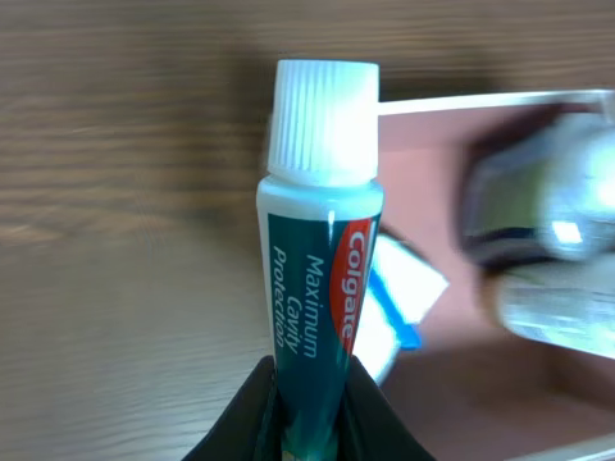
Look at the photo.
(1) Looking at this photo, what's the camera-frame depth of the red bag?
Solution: This photo doesn't show any red bag.
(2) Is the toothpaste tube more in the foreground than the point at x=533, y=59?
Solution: Yes.
